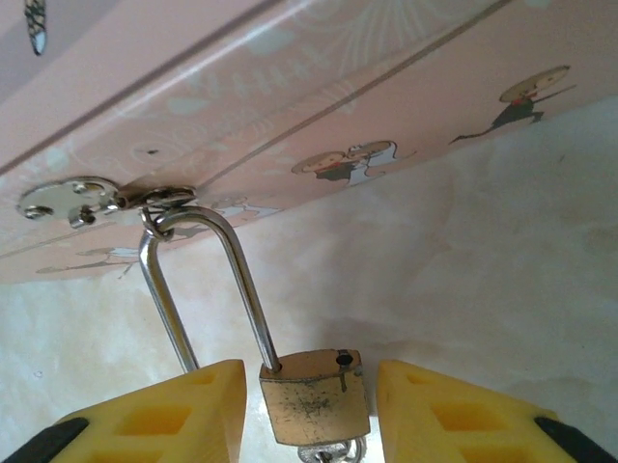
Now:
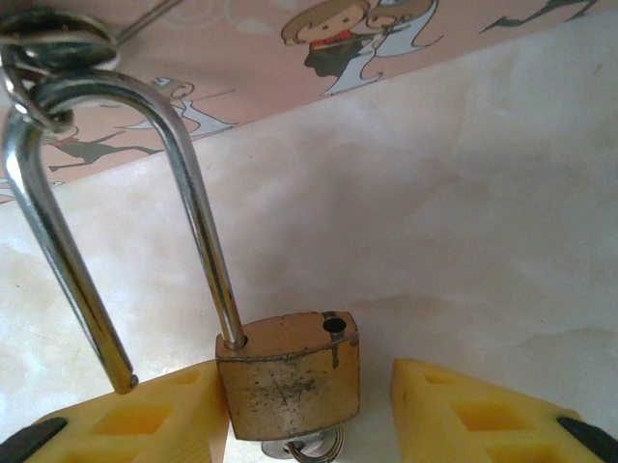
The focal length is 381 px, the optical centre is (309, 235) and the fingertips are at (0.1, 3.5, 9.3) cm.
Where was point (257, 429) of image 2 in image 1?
[291, 436]
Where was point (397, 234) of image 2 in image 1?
[404, 291]
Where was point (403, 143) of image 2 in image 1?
[406, 220]
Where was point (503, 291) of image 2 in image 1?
[491, 342]
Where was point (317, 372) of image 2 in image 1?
[330, 394]
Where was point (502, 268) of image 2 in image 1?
[489, 322]
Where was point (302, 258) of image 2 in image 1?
[333, 307]
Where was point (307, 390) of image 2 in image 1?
[324, 407]
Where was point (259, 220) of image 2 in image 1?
[302, 277]
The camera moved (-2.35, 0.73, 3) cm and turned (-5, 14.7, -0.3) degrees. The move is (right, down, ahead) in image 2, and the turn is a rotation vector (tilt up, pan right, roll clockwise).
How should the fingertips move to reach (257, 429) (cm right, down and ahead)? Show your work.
Match in image 1: (291, 436)
Lens distortion: small
Without the rotation = (291, 436) rotated by (5, -14.7, 0.3) degrees = (191, 403)
Parallax in x = 191 − 257 = -66 px
Pixels from centre = 191 − 309 = -118 px
Depth = (focal length × move right − pixels from centre × move ahead) ÷ parallax = (381 × (-2.35) − (-118) × 3) ÷ (-66) = (-895.35 − (-354)) ÷ (-66) = -541.35 ÷ (-66) = 8.2 cm
Right of the camera = (x − centre x) × depth ÷ focal length = (257 − 309) × 8.2 ÷ 381 = -1.1 cm
Down from the camera = (y − centre y) × depth ÷ focal length = (429 − 235) × 8.2 ÷ 381 = 4.2 cm
From the fingertips = (right, down, depth) − fingertips = (-1.1, 4.2, 8.2) − (0.1, 3.5, 9.3) = (-1.2, 0.7, -1.1) cm
Between the fingers? yes
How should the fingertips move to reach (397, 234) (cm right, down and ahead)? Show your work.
Match in image 1: (404, 291)
Lens distortion: small
Without the rotation = (404, 291) rotated by (5, -14.7, 0.3) degrees = (304, 256)
Parallax in x = 304 − 397 = -93 px
Pixels from centre = 304 − 309 = -5 px
Depth = (focal length × move right − pixels from centre × move ahead) ÷ parallax = (381 × (-2.35) − (-5) × 3) ÷ (-93) = (-895.35 − (-15)) ÷ (-93) = -880.35 ÷ (-93) = 9.5 cm
Right of the camera = (x − centre x) × depth ÷ focal length = (397 − 309) × 9.5 ÷ 381 = 2.2 cm
Down from the camera = (y − centre y) × depth ÷ focal length = (234 − 235) × 9.5 ÷ 381 = 0.0 cm
From the fingertips = (right, down, depth) − fingertips = (2.2, 0.0, 9.5) − (0.1, 3.5, 9.3) = (2.1, -3.5, 0.2) cm
Between the fingers? no
